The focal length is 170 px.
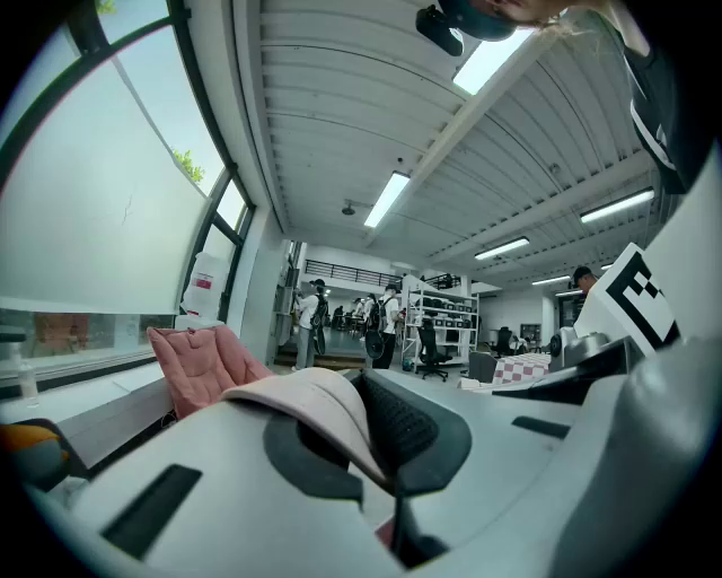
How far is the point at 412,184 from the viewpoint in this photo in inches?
76.07

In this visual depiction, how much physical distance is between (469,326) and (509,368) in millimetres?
3517

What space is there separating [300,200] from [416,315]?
348.7cm

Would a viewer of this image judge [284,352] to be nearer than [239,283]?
No

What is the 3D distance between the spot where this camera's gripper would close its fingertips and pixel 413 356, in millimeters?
4282

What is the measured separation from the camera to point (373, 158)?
71.12 inches

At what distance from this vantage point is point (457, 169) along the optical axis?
174.0 cm

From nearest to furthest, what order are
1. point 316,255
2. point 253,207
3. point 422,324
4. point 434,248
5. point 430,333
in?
point 253,207 < point 430,333 < point 422,324 < point 434,248 < point 316,255

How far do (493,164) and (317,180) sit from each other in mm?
2371

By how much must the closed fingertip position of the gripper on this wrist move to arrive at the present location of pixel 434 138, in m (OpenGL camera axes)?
(0.798, 1.628, -1.282)

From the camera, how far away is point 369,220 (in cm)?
258.4

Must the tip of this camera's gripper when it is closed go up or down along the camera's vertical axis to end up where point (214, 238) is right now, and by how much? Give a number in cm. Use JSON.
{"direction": "up", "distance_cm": 63.1}

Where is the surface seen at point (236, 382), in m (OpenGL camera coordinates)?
(-0.749, -0.587, -0.839)

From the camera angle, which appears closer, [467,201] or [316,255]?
[467,201]

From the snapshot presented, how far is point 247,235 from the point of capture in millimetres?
2381

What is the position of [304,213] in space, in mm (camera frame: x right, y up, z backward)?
(-1097, 1458, -3201)

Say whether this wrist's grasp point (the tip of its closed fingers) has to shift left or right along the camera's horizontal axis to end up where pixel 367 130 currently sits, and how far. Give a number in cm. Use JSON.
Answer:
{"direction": "right", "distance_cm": 8.1}

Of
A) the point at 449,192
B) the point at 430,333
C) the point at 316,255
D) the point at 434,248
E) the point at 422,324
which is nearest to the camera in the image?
the point at 449,192

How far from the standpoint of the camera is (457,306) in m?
4.231

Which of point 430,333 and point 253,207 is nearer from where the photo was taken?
point 253,207

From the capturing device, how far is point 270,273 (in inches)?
93.92

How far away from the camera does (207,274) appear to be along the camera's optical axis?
40.64 inches

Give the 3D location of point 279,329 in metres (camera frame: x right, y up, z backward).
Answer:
(-1.363, -0.730, -2.739)

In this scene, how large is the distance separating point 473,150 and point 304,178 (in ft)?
7.445

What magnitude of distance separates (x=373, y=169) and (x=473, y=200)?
1.585 m

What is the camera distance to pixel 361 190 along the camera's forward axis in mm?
2410

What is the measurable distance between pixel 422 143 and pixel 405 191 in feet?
2.136
